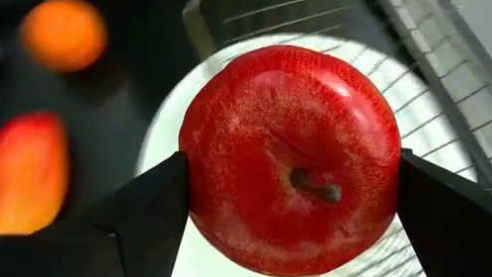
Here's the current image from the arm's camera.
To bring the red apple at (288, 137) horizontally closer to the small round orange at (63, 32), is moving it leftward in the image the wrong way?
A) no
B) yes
A

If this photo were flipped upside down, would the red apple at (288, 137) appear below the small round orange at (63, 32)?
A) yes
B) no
B

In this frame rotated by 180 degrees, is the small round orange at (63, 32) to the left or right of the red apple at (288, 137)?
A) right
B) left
A

